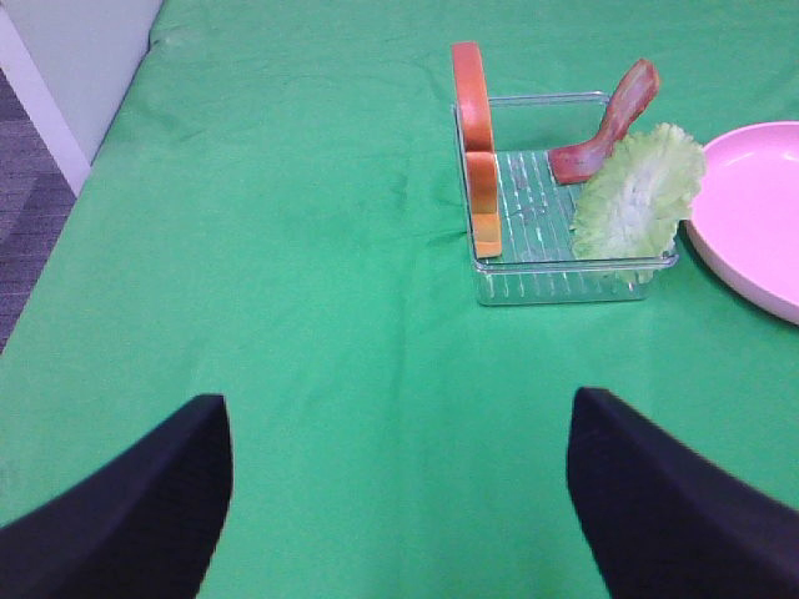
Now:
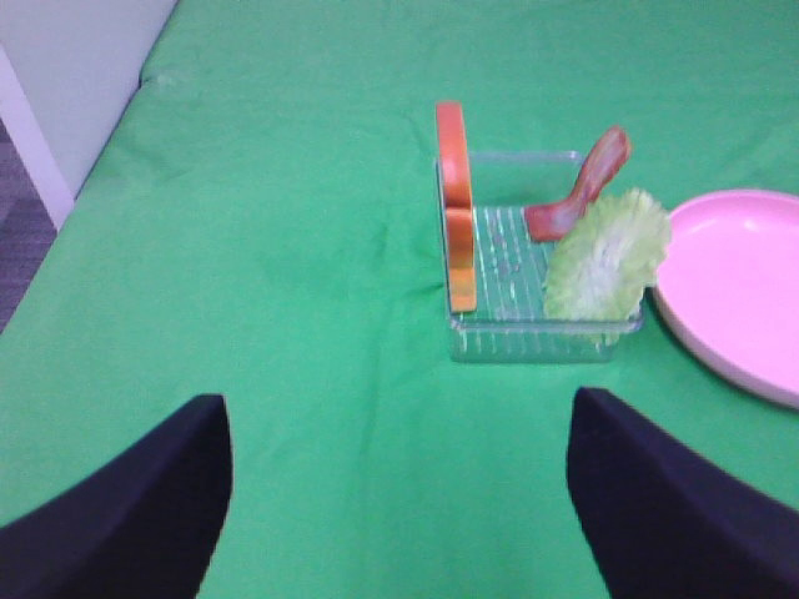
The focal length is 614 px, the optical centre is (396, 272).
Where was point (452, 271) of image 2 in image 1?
[476, 216]
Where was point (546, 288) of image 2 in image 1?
[574, 230]
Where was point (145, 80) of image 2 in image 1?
[154, 43]
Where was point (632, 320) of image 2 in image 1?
[666, 256]
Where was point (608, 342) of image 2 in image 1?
[641, 280]
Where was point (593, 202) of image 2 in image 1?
[621, 140]
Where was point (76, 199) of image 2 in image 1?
[92, 164]
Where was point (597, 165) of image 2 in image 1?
[624, 101]
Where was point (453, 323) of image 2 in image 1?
[479, 269]
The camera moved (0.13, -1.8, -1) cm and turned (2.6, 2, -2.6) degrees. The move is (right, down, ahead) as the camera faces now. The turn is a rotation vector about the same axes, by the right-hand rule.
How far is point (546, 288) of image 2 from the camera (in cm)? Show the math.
Same point in image 1: (574, 230)
Lens distortion: small
Corrected for the turn = (574, 230) rotated by (-2.6, -2, 2.6) degrees = (552, 266)
Disparity in y = 266 - 288 = -22 px
Pixels from centre = 266 - 272 = -6 px
Depth = (focal length * move down - pixels from centre * move ahead) / disparity = (614 * (-1.8) - (-6) * (-1)) / (-22) = (-1105.2 - 6) / (-22) = -1111.2 / (-22) = 50.5 cm
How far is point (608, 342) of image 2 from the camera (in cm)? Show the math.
Same point in image 1: (641, 280)
Lens distortion: small
Corrected for the turn = (641, 280) rotated by (-2.6, -2, 2.6) degrees = (616, 318)
Disparity in y = 318 - 342 = -24 px
Pixels from centre = 318 - 272 = 46 px
Depth = (focal length * move down - pixels from centre * move ahead) / disparity = (614 * (-1.8) - 46 * (-1)) / (-24) = (-1105.2 - (-46)) / (-24) = -1059.2 / (-24) = 44.1 cm
